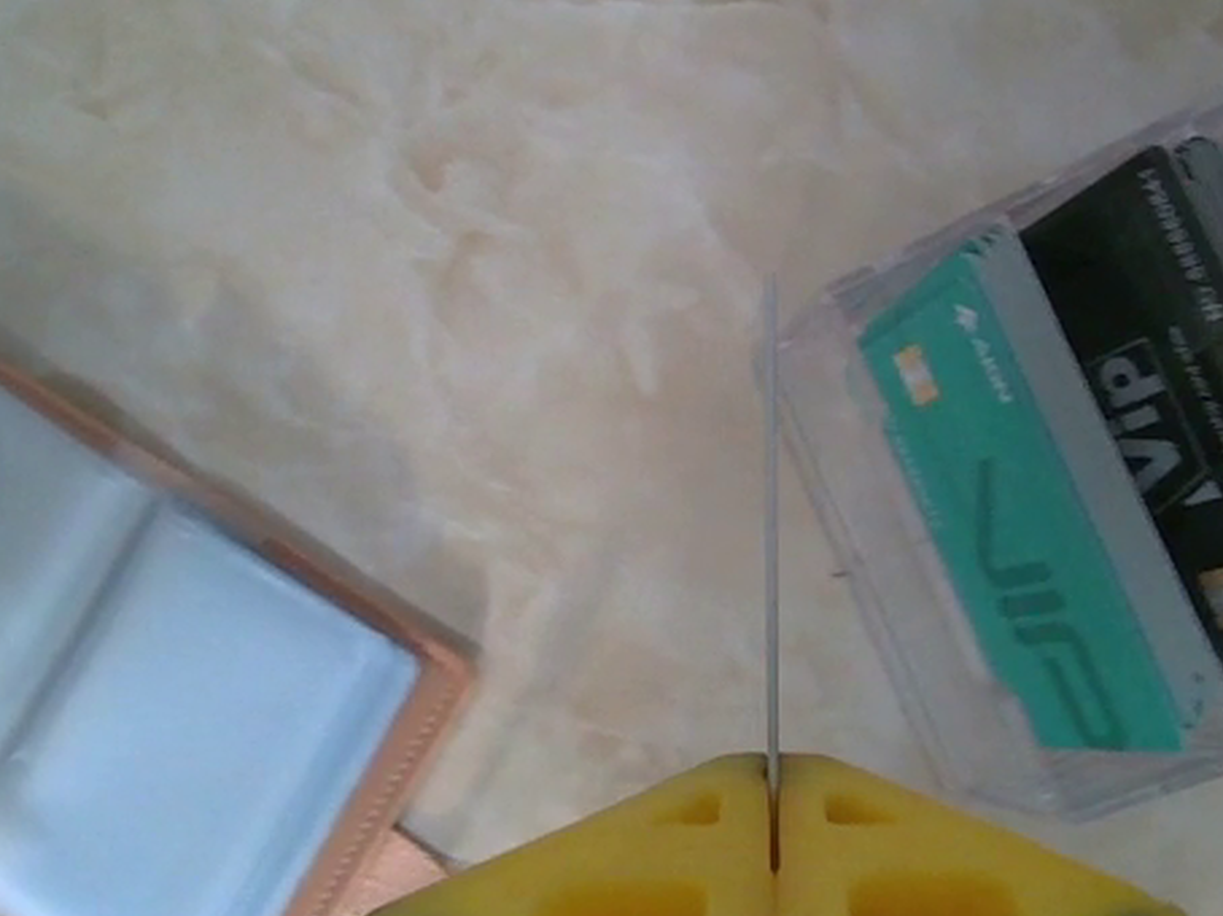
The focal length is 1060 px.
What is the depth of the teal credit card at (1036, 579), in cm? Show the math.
Real size ≈ 8.7 cm
Edges: (919, 282), (1103, 748)
Size in pixels = √((1103 - 919)² + (748 - 282)²) = 501 px
Distance = focal length × real size / size in pixels = 1060 × 8.7 / 501 = 18.4 cm
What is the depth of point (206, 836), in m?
0.230
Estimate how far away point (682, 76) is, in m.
0.243
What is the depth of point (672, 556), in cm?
23.4
